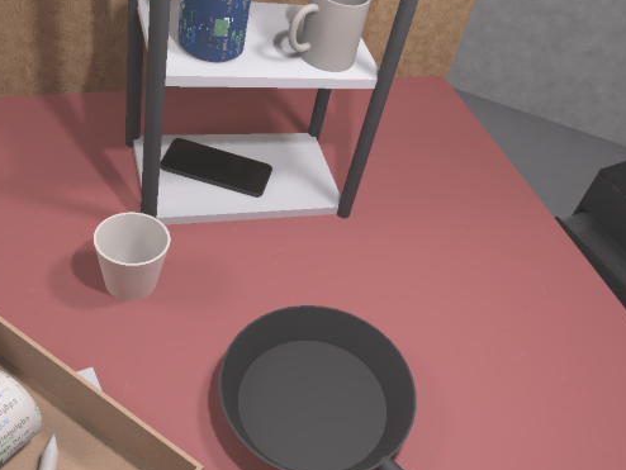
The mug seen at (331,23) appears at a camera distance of 91.3 cm.
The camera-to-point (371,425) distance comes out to 90.1 cm.
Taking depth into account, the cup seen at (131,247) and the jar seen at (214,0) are 34.0 cm apart.
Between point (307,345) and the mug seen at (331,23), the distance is 41.4 cm.
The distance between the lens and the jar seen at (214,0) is 85.7 cm.
